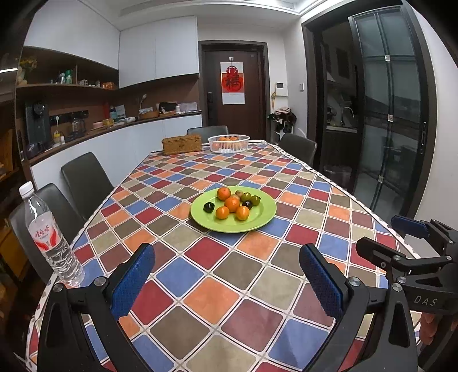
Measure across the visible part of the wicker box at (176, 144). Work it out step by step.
Physical span: about 24.9 cm
Endpoints: (162, 147), (201, 141)
Apparent span = sqrt((201 - 162)^2 + (147 - 141)^2) = 39 px
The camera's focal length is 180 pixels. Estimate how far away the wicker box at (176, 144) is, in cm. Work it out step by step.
Distance from the camera = focal length * physical span / apparent span = 180 * 24.9 / 39 = 114.9 cm
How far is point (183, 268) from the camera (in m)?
0.30
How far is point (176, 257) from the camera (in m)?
0.32
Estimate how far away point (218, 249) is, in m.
0.34
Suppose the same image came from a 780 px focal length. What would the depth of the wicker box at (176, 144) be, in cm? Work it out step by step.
Distance from the camera = focal length * physical span / apparent span = 780 * 24.9 / 39 = 498.0 cm
